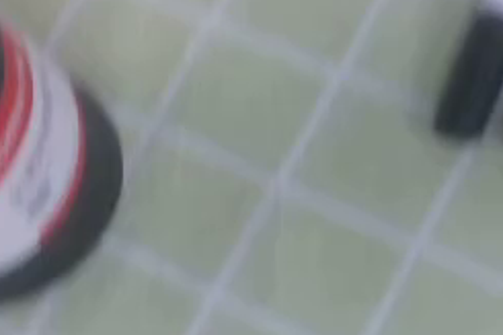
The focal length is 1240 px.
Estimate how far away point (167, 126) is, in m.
0.387
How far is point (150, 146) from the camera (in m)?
0.386
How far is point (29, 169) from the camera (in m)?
0.334
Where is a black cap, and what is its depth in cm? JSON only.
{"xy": [485, 62], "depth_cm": 35.6}
